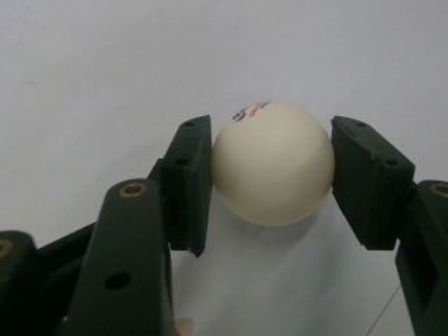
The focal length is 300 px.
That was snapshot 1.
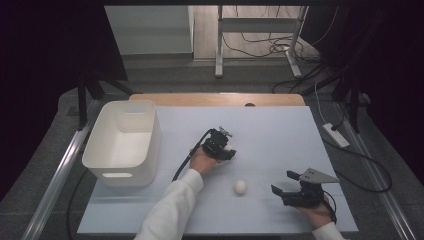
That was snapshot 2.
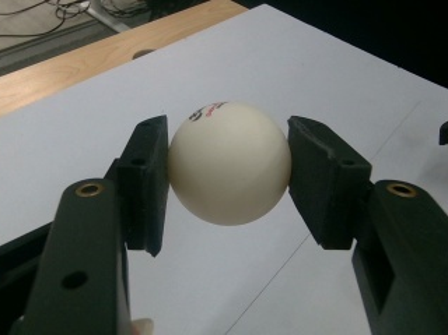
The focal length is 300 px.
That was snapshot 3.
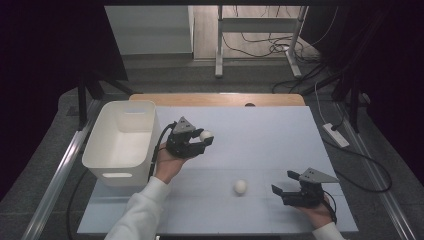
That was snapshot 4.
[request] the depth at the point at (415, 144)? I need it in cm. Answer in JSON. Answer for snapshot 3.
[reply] {"answer_cm": 35.6}
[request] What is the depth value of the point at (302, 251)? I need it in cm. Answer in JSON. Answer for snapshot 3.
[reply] {"answer_cm": 25.0}
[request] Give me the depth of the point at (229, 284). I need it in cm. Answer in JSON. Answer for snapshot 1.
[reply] {"answer_cm": 10.7}
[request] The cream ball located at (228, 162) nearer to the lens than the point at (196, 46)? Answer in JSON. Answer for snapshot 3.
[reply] {"answer": true}
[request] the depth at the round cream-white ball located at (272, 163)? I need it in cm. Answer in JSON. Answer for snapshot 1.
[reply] {"answer_cm": 7.8}
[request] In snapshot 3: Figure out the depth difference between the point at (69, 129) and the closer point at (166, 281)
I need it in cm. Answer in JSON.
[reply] {"answer_cm": 8.3}
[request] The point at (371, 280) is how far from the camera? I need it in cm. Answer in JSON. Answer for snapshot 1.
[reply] {"answer_cm": 10.7}
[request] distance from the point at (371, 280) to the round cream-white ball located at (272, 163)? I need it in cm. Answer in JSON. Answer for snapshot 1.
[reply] {"answer_cm": 6.6}
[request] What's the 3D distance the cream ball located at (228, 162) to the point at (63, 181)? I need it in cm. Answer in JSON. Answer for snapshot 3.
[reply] {"answer_cm": 21.9}
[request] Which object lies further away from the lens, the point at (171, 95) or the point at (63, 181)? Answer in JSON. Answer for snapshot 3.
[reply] {"answer": "point at (171, 95)"}
